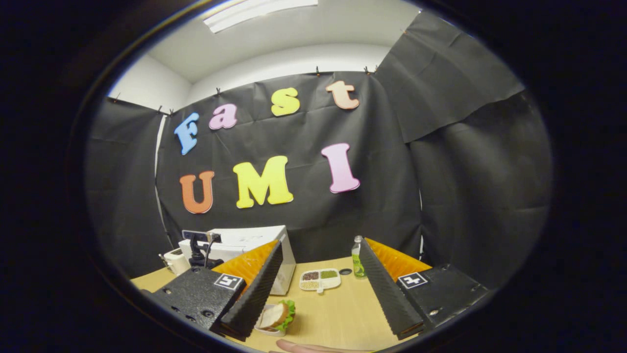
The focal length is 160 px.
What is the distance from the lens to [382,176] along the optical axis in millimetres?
819

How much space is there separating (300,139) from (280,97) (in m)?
0.40

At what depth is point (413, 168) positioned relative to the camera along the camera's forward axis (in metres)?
0.79

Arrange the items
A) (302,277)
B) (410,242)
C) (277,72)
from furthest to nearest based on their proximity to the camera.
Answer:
(277,72) > (410,242) > (302,277)

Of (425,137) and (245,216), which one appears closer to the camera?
(425,137)

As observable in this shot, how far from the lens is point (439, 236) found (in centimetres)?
56.3

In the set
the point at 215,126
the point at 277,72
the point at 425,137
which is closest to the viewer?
the point at 425,137

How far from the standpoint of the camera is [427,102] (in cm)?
52.7

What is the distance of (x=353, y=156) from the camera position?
83.7 centimetres

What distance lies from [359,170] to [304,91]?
0.71 meters

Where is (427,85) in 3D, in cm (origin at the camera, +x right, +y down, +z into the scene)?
(55.6, -53.0, 48.4)

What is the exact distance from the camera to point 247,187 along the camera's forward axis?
2.794 ft

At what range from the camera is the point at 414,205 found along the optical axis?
766mm

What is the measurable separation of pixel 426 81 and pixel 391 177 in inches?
25.77

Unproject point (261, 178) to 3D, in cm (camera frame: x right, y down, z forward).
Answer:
(-30.9, -0.7, 86.0)

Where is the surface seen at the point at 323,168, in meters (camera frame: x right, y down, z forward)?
(0.039, -0.067, 0.849)

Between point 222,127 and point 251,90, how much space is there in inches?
15.27

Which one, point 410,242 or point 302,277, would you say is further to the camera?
point 410,242

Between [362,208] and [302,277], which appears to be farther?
[362,208]

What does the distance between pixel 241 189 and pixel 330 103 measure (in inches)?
32.27

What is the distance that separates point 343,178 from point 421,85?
2.442 feet

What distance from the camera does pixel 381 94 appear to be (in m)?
0.88

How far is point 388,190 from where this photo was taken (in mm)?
804
